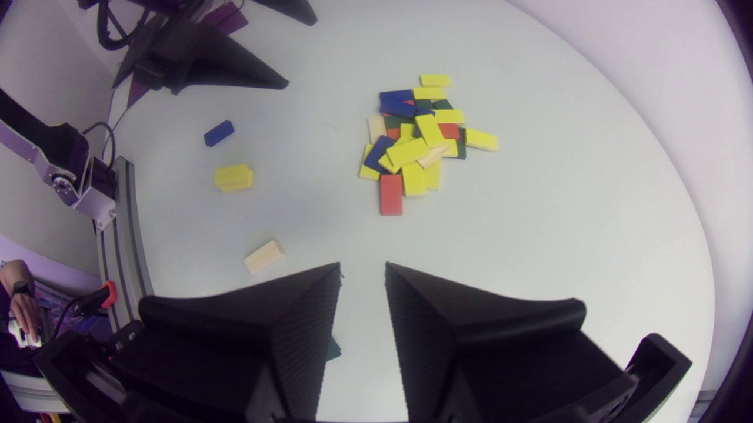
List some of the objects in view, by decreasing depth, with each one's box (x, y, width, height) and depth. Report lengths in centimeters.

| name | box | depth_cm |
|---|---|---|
| yellow block | [419, 75, 32, 12] | 33.8 |
| yellow block | [412, 87, 34, 13] | 32.8 |
| blue block | [379, 89, 35, 13] | 32.8 |
| blue block | [204, 120, 30, 27] | 32.6 |
| yellow block | [368, 116, 19, 28] | 31.3 |
| blue block | [380, 99, 37, 19] | 31.3 |
| yellow block | [433, 109, 32, 15] | 30.2 |
| red block | [438, 123, 22, 17] | 29.6 |
| yellow block | [465, 129, 32, 23] | 29.1 |
| blue block | [364, 136, 31, 38] | 29.1 |
| yellow block | [359, 144, 21, 36] | 28.8 |
| yellow block | [415, 114, 29, 33] | 28.0 |
| yellow block | [424, 160, 17, 30] | 28.0 |
| yellow block | [417, 145, 31, 24] | 27.8 |
| yellow block | [402, 162, 24, 35] | 27.5 |
| red block | [379, 174, 23, 42] | 27.4 |
| yellow block | [386, 139, 43, 27] | 27.4 |

